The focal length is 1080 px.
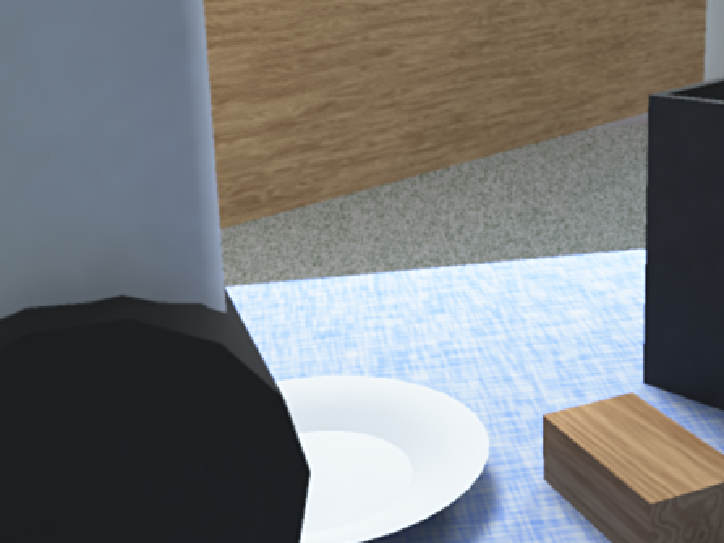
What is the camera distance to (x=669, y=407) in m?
0.591

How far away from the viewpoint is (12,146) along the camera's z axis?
26.4 cm

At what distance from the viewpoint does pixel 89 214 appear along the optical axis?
272 millimetres

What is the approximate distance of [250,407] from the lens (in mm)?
280

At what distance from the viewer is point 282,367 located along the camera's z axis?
0.688 meters

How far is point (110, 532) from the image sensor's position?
0.916 ft

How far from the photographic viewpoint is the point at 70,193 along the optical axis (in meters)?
0.269
